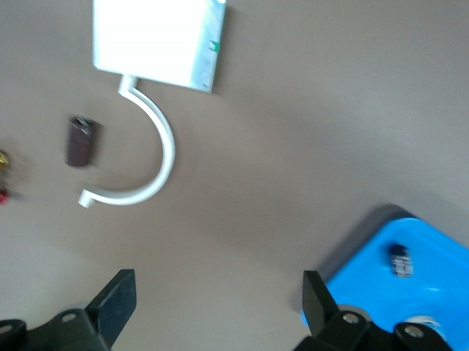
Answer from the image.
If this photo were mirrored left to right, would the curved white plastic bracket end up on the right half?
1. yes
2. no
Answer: 1
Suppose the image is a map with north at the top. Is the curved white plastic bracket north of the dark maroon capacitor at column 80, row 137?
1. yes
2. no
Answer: 2
